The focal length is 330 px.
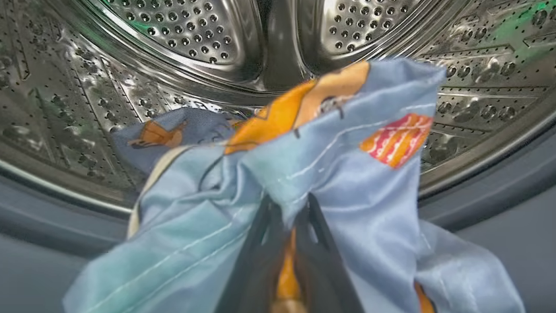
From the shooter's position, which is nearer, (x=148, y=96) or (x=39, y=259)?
(x=39, y=259)

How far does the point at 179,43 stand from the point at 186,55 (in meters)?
0.016

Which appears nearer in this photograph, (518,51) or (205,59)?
(518,51)

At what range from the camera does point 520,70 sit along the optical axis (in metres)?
0.280

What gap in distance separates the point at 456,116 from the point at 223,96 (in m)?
0.284

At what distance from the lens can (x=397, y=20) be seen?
15.41 inches

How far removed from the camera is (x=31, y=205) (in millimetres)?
150

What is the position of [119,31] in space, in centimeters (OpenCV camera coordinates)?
(-19.3, -15.3, 39.5)

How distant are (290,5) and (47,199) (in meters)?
0.310

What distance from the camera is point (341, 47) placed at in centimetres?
41.9

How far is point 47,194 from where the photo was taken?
0.159m

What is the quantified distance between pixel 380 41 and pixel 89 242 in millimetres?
387

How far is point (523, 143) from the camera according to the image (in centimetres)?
15.2

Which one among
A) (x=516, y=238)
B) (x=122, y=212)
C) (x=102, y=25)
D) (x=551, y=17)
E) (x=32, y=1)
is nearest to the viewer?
(x=516, y=238)

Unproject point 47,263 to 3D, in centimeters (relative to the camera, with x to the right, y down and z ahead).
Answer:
(-9.6, 4.5, 13.9)

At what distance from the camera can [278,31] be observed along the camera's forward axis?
15.41 inches

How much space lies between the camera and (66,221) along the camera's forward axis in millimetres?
157

